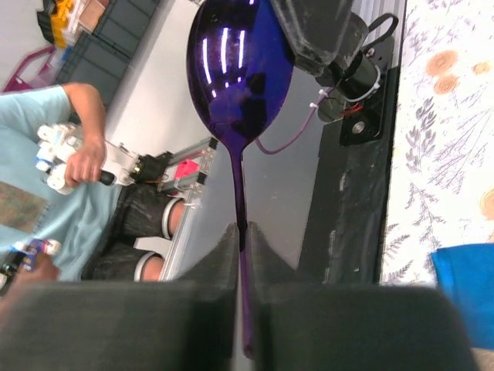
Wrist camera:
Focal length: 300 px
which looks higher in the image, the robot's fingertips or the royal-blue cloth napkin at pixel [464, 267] the robot's fingertips
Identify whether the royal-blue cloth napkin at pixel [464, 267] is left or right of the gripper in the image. right
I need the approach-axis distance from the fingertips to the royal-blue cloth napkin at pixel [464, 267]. about 3.9 cm
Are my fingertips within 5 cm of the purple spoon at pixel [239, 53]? no
